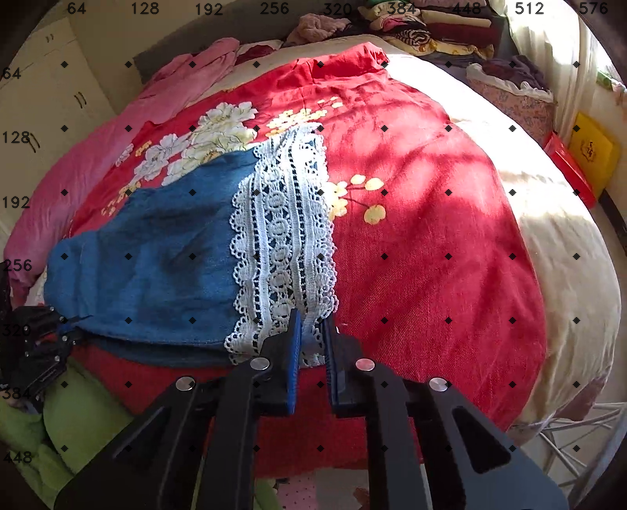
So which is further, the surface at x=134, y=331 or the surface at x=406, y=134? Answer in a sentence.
Of the surface at x=134, y=331 and the surface at x=406, y=134, the more remote from the camera is the surface at x=406, y=134.
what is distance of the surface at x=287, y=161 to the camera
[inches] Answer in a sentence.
Relative to the camera, the surface at x=287, y=161 sits at a depth of 7.3 inches.
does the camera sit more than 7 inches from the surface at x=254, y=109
yes
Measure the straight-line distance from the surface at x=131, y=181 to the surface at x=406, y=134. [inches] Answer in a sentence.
The 3D distance between the surface at x=131, y=181 and the surface at x=406, y=134 comes to 18.9 inches.
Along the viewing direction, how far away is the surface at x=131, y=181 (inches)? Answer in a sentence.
Along the camera's viewing axis, the surface at x=131, y=181 is 14.3 inches out.
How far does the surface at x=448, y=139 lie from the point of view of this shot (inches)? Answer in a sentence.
The surface at x=448, y=139 lies at roughly 7.9 inches from the camera.
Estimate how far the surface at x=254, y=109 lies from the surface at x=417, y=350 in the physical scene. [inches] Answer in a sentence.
Measured in 3D, the distance from the surface at x=417, y=350 to the surface at x=254, y=109 is 17.8 inches.
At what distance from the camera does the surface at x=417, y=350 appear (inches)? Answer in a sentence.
The distance between the lens and the surface at x=417, y=350 is 4.3 inches.
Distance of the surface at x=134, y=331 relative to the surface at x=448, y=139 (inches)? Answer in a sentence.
In the real scene, the surface at x=448, y=139 and the surface at x=134, y=331 are separated by 13.8 inches, point to point.
